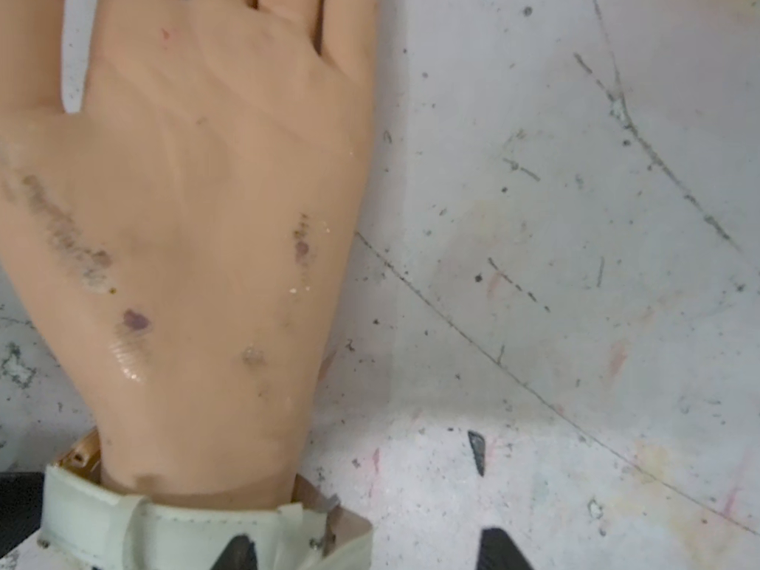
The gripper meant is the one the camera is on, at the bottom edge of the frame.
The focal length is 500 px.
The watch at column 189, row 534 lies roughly 0.037 m from the fingertips.
